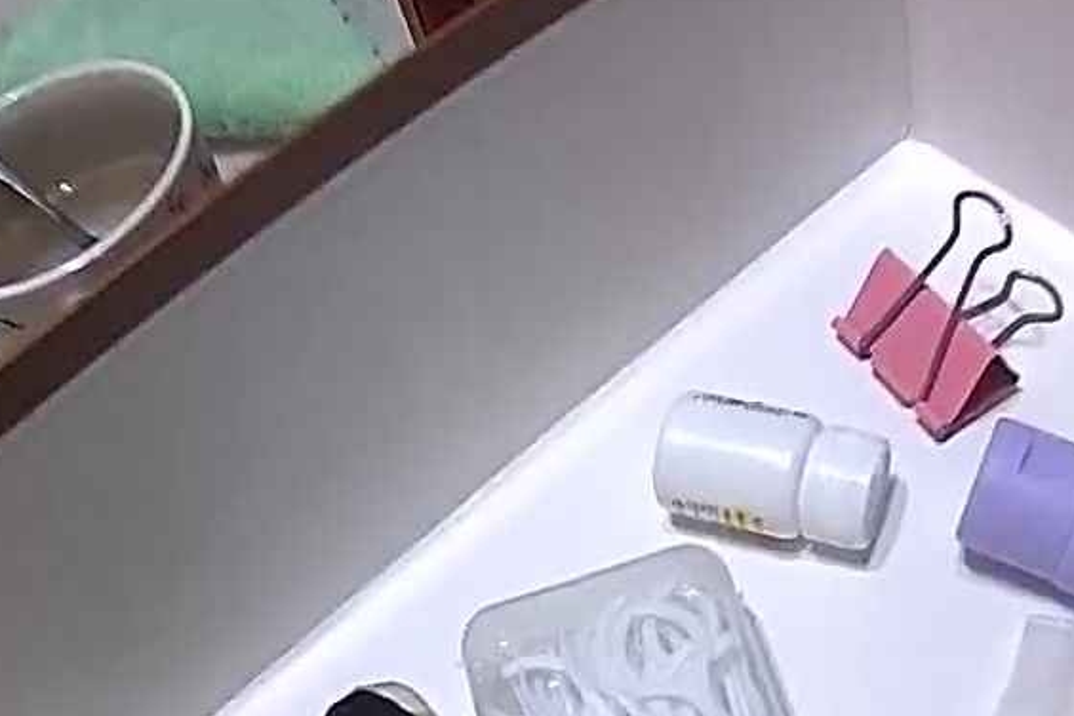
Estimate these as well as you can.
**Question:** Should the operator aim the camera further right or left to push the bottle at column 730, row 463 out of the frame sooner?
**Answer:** left

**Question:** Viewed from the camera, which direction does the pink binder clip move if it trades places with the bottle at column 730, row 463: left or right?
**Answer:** left

